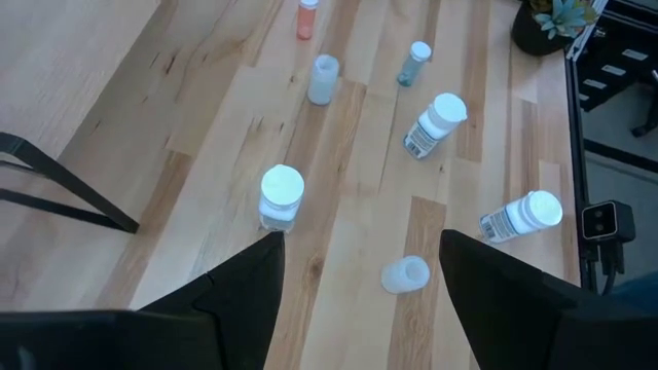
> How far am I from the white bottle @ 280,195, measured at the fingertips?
About 0.198 m.
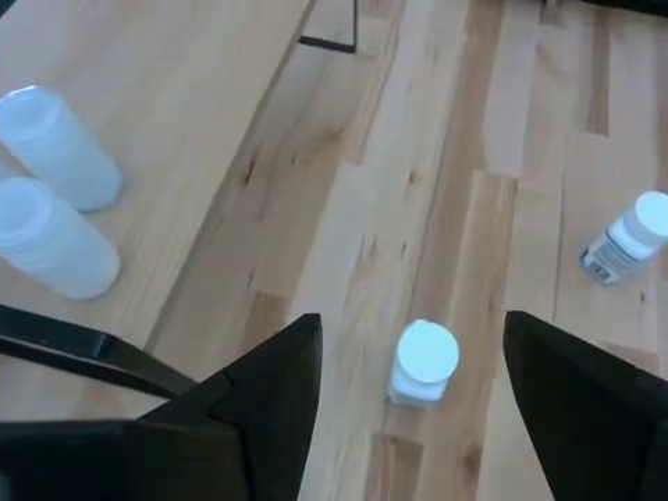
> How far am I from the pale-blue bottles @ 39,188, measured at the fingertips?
About 0.170 m.
